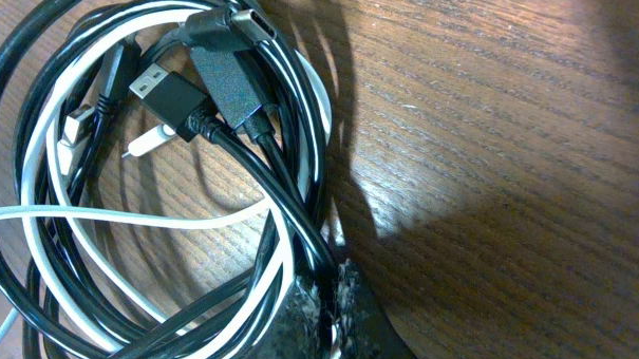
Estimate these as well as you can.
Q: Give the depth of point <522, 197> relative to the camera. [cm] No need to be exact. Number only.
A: 8
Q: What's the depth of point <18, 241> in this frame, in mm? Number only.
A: 162
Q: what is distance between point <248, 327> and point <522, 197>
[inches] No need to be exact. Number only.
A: 3
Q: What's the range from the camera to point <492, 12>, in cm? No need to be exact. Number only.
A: 8
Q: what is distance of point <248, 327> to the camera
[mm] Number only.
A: 96
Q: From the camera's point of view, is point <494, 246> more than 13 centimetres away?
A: No.
